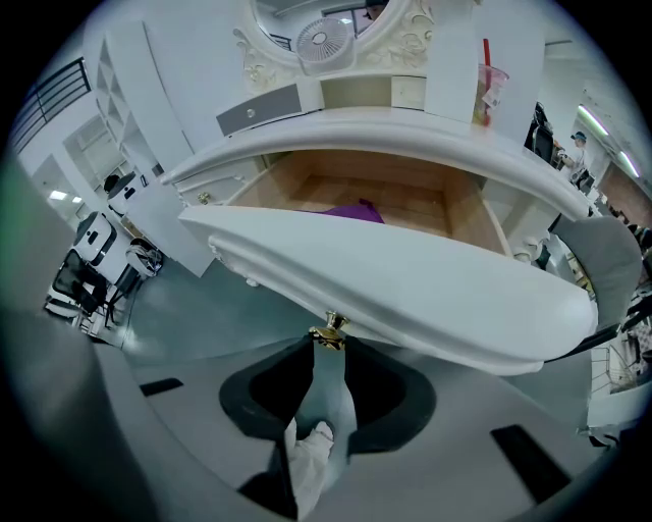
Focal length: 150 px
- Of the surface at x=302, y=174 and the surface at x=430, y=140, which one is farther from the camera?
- The surface at x=302, y=174
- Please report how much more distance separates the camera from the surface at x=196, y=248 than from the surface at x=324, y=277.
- 85.5 cm
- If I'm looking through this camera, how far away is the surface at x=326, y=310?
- 10.7 cm
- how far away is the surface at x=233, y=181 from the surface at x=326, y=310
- 32.5 cm
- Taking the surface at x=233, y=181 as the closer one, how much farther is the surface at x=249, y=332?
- 49.0 cm
